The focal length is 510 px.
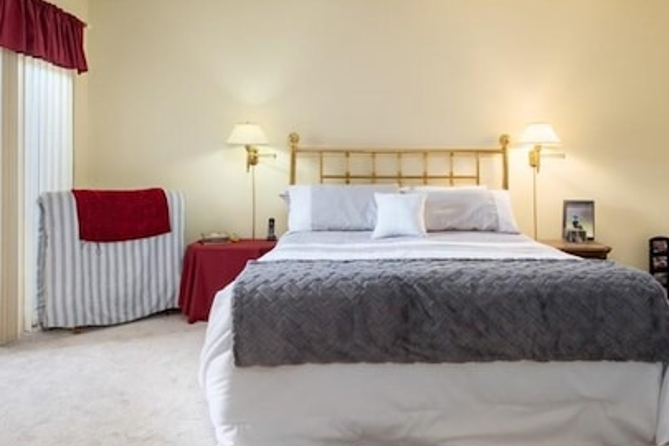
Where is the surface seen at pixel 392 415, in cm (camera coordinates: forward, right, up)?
(197, 22, -71)

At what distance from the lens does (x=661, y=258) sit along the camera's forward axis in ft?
13.3

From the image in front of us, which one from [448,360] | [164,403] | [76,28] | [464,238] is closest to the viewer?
[448,360]

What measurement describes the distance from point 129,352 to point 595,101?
3.91 meters

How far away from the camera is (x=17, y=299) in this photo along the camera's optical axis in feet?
11.4

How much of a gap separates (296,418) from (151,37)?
342 cm

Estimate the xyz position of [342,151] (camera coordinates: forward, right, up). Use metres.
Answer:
(4.14, 0.07, 0.60)

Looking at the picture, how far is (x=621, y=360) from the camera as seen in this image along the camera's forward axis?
1905 mm

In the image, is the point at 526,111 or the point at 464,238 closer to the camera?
the point at 464,238

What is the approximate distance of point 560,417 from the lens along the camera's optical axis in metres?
1.95

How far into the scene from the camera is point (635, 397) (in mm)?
1934

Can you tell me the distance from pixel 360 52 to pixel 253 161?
1.26 meters

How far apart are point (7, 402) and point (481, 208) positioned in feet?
9.59

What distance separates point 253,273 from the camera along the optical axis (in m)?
2.16

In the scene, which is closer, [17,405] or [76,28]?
[17,405]

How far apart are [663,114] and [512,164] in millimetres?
1300

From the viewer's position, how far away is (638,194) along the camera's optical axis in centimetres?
413

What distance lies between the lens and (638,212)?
4.14 m

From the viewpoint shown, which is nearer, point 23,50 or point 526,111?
point 23,50

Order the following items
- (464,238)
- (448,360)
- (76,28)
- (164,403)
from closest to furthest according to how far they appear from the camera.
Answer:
(448,360), (164,403), (464,238), (76,28)

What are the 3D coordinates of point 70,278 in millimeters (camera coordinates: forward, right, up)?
(3549, -1775, -358)

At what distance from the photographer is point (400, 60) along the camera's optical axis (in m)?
4.07

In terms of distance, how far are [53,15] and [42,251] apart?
1.64 meters
